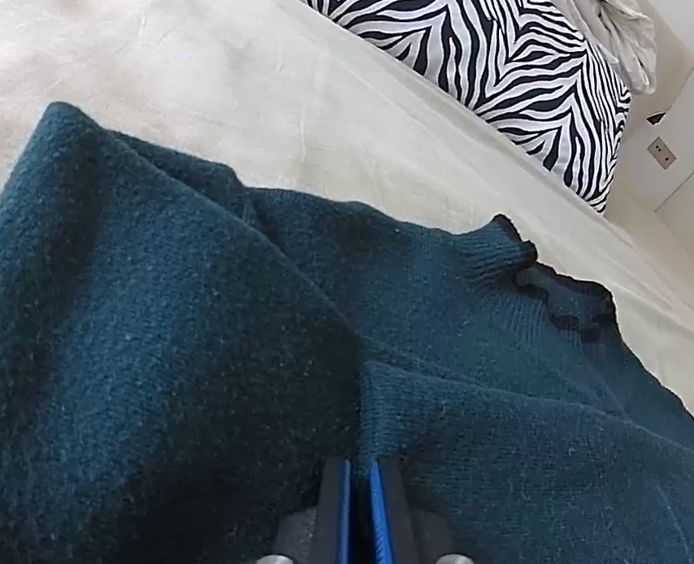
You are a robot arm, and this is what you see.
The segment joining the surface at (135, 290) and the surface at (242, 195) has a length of 5.8 centimeters.
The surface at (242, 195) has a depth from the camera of 15.0 centimeters.
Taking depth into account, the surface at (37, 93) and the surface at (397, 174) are 17.6 centimeters apart.
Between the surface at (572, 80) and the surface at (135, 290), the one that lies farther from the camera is the surface at (572, 80).
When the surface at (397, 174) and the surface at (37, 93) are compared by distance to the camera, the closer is the surface at (37, 93).
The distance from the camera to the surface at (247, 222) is 14.4 centimeters.
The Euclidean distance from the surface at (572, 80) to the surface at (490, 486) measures 68.7 centimeters.
